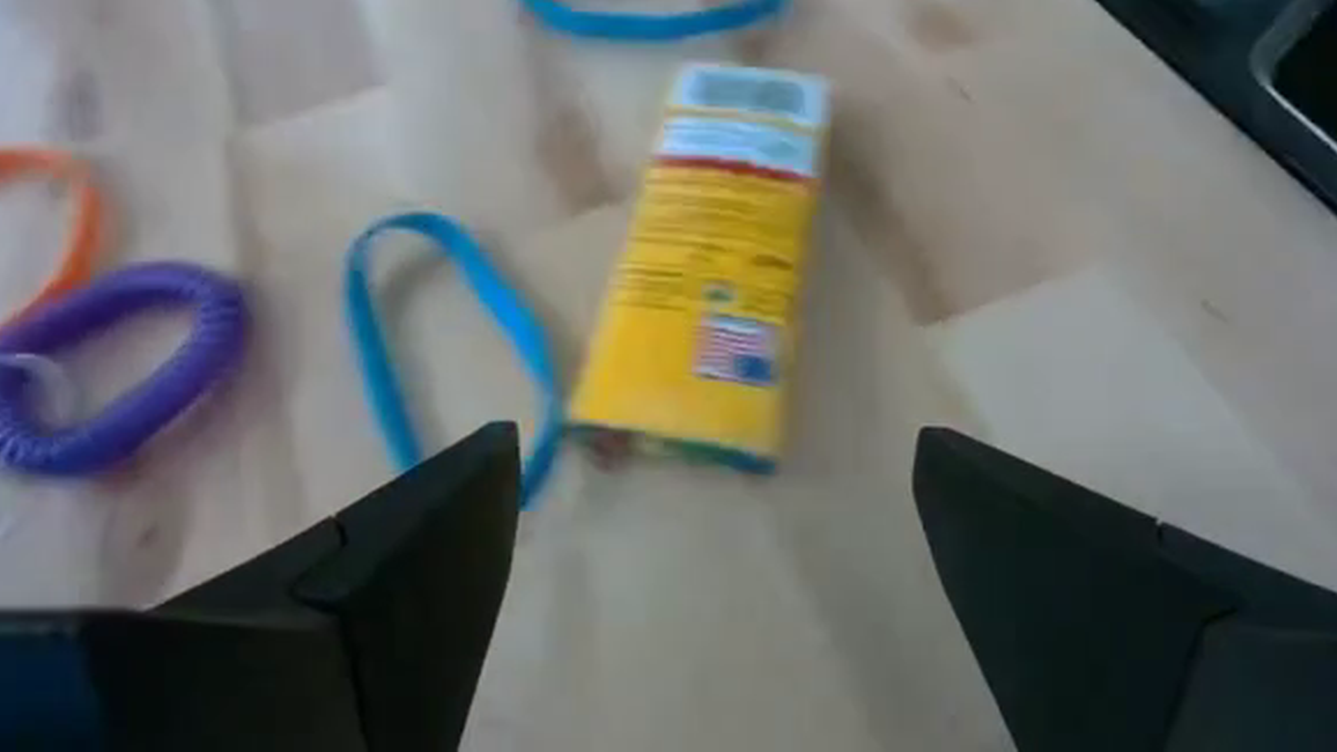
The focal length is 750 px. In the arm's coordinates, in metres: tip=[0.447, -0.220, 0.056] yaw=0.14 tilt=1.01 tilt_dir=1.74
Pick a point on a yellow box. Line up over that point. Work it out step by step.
Yellow box: at (702, 267)
Spot straight below the gripper: (717, 545)
Gap right in the picture ≈ 0.000 m
Gap up in the picture ≈ 0.049 m
Picture right, in the arm's axes = (cos(yaw), sin(yaw)) = (cos(0.14), sin(0.14)) = (0.990, 0.140)
Picture up, in the arm's axes = (-sin(yaw), cos(yaw)) = (-0.140, 0.990)
Move = gap right × picture right + gap up × picture up = 0.000 × (0.990, 0.140) + 0.049 × (-0.140, 0.990) = (-0.007, 0.049) m
New position = tip + move = (0.447, -0.220) + (-0.007, 0.049) = (0.440, -0.171) m
Distance to move = √((-0.007)² + 0.049²) = 0.049 m
Already lined up (within 0.02 m)? 0.049 ≥ 0.02, so no
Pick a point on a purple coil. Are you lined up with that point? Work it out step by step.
Purple coil: at (105, 371)
Spot straight below the gripper: (717, 545)
Gap right in the picture ≈ -0.127 m
Gap up in the picture ≈ 0.040 m
Picture right, in the arm's axes = (cos(yaw), sin(yaw)) = (cos(0.14), sin(0.14)) = (0.990, 0.140)
Picture up, in the arm's axes = (-sin(yaw), cos(yaw)) = (-0.140, 0.990)
Move = gap right × picture right + gap up × picture up = -0.127 × (0.990, 0.140) + 0.040 × (-0.140, 0.990) = (-0.131, 0.022) m
New position = tip + move = (0.447, -0.220) + (-0.131, 0.022) = (0.316, -0.198) m
Distance to move = √((-0.131)² + 0.022²) = 0.133 m
Lined up (within 0.02 m)? 0.133 ≥ 0.02, so no
